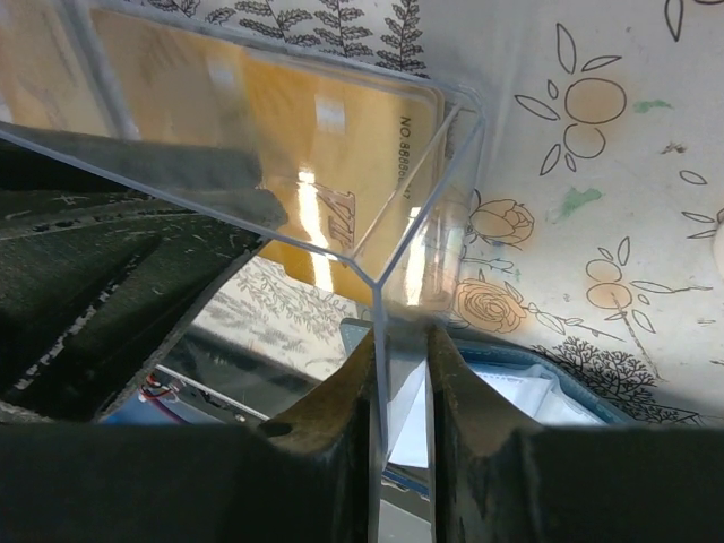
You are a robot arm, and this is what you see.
Say the depth of the surface at (625, 380). (in mm) Digits only.
159

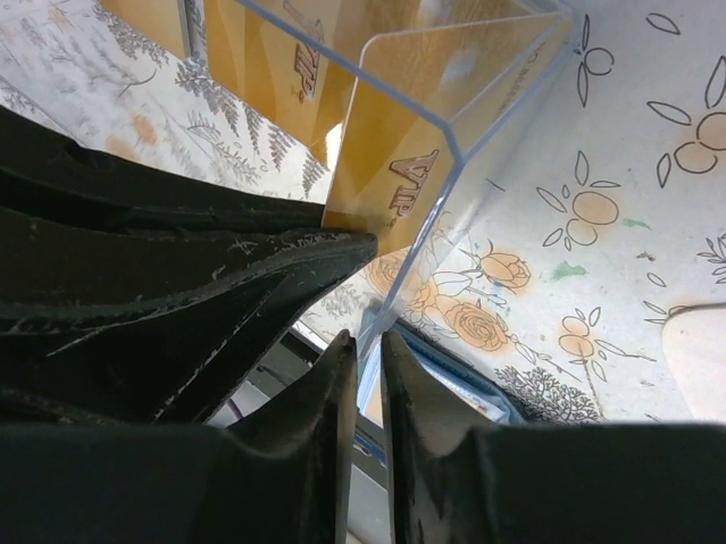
Say the depth of the surface at (264, 190). (in mm) Digits only.
244

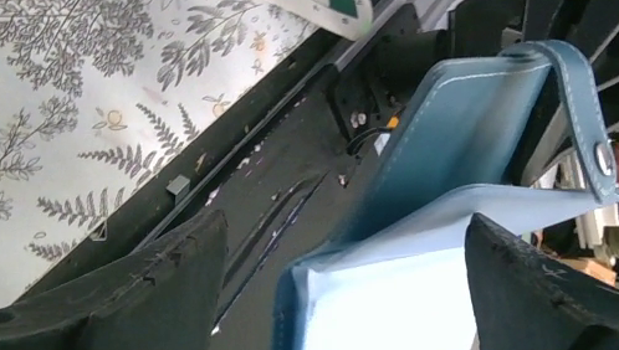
Say the depth of the surface at (243, 328). (in mm) Digits only.
343

